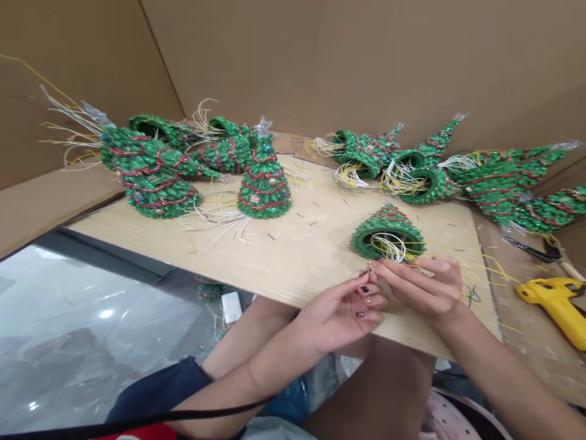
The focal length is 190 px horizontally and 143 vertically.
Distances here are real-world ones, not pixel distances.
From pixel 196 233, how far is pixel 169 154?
20.3cm

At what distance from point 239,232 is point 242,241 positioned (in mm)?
33

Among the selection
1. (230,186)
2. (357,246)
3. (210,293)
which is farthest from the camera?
(210,293)

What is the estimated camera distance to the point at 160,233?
1.072ft

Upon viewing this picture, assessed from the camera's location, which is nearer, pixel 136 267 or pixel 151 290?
pixel 136 267

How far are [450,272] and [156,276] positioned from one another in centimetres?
114.8

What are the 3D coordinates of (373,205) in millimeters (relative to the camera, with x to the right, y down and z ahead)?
(177, -44, 414)

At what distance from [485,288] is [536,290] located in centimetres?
5.8

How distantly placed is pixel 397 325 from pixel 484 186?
0.40 metres

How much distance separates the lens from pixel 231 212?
0.36 m

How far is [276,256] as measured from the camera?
30.8 cm

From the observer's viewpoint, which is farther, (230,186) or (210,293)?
(210,293)

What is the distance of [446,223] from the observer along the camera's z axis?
39.7 cm

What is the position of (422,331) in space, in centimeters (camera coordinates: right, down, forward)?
(16.6, 18.8, 23.5)

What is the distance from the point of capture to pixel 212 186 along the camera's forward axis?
41.4 cm

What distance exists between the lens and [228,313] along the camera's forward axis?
2.814ft

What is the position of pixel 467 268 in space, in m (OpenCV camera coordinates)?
(0.302, 0.110, 0.312)

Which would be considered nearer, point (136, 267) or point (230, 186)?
point (230, 186)

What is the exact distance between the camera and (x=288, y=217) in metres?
0.37

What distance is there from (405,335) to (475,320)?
85mm

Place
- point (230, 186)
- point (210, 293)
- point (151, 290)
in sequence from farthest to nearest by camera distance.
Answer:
point (151, 290) > point (210, 293) > point (230, 186)

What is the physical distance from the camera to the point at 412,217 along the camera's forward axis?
1.311ft

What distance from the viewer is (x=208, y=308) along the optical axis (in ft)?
2.95
